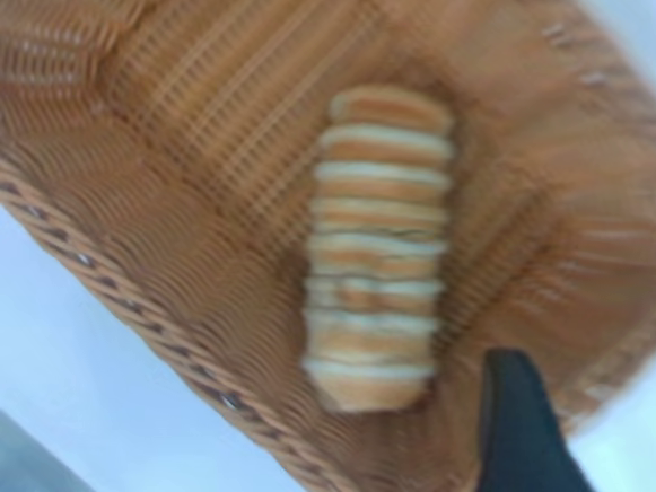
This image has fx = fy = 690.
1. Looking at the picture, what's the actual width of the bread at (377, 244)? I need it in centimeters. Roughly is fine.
6 cm
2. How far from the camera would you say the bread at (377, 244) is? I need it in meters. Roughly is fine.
0.30 m
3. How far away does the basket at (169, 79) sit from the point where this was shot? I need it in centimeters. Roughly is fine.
34 cm
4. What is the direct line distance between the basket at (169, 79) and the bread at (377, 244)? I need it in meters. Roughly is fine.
0.13 m
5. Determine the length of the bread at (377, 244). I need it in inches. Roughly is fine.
6 in
